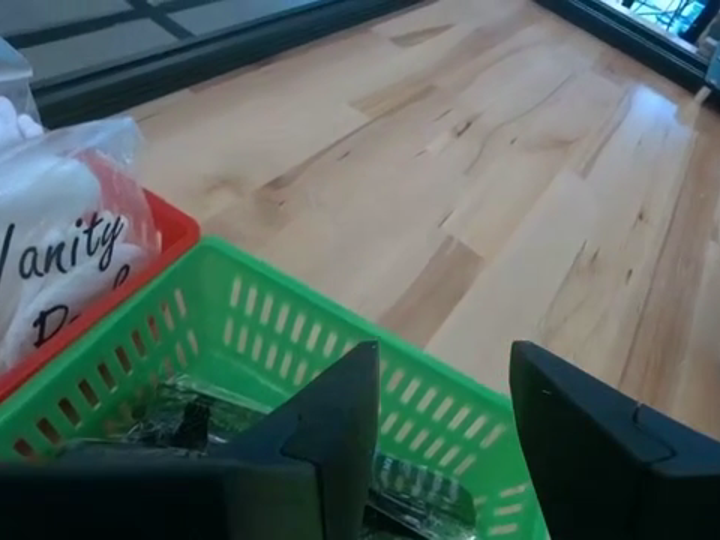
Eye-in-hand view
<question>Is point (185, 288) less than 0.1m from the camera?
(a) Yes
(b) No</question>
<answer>b</answer>
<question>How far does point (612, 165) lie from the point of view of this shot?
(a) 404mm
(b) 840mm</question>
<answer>a</answer>
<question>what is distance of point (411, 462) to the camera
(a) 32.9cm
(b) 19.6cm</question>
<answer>b</answer>
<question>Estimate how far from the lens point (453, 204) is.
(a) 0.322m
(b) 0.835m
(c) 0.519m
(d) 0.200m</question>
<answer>a</answer>
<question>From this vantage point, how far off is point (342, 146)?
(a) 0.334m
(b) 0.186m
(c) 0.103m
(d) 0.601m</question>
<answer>a</answer>
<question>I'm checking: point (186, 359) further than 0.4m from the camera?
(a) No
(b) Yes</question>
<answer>a</answer>
